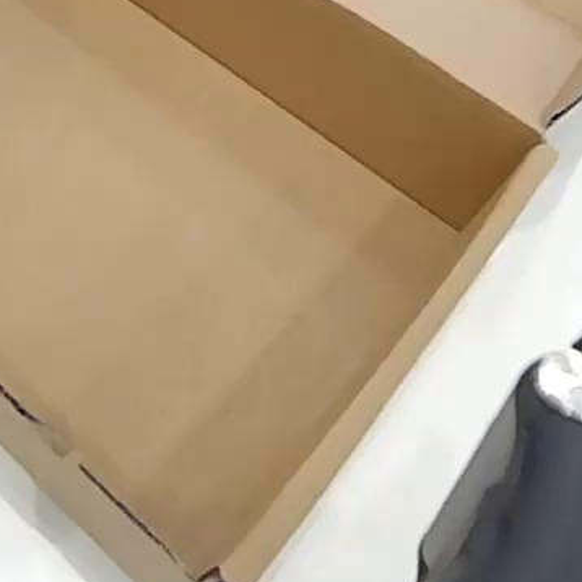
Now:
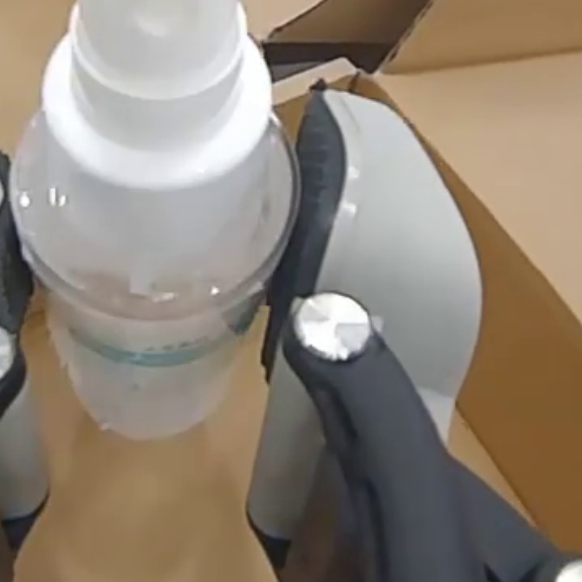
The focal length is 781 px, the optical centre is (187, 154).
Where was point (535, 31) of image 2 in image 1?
out of view
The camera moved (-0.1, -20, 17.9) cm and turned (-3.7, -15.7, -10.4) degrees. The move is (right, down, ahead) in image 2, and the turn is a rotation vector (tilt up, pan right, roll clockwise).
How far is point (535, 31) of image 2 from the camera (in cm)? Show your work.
In image 1: out of view, so can't triangulate
Estimated depth: about 26.0 cm
